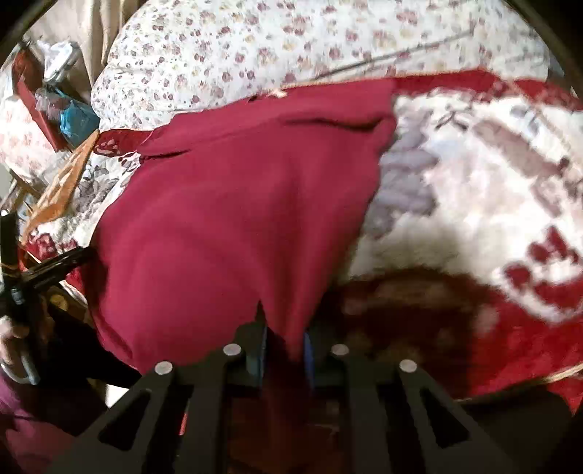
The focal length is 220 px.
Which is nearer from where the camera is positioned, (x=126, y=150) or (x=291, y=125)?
(x=291, y=125)

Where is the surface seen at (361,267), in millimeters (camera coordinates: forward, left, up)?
(135, -51, -11)

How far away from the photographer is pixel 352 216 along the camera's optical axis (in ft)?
0.467

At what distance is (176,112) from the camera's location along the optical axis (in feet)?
1.637

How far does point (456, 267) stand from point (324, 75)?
1.461 feet

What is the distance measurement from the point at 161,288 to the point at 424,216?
0.678 feet

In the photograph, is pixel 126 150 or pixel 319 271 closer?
pixel 319 271

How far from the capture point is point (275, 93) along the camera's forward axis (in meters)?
0.326

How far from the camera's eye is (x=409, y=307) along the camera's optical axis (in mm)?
113

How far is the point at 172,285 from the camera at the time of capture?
0.158 meters

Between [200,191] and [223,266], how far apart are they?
72 mm

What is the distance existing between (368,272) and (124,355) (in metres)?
0.250

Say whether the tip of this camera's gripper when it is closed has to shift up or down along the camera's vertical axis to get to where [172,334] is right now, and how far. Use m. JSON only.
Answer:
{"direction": "down", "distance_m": 0.029}

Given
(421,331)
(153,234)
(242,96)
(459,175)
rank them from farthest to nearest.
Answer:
(242,96), (153,234), (459,175), (421,331)

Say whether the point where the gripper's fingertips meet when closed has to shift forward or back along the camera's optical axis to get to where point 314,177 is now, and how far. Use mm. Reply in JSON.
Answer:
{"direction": "forward", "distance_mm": 28}

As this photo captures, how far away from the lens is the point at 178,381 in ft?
0.211

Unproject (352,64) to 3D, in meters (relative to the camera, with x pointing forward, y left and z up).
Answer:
(0.318, -0.143, 0.373)

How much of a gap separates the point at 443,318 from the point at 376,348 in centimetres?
4.5

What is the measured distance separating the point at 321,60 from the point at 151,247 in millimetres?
462

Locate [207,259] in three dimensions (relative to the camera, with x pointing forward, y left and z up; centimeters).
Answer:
(15.2, 5.2, -0.7)

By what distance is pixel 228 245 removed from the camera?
14.6 cm

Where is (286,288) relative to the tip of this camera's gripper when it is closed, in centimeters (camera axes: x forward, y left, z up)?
(-0.8, -0.2, 1.5)

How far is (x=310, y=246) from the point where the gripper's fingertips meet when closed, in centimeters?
4.2

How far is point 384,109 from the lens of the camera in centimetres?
15.6

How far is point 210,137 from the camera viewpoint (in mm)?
237

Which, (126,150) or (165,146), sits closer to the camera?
(165,146)

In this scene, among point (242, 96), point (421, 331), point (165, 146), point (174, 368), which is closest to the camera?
point (174, 368)
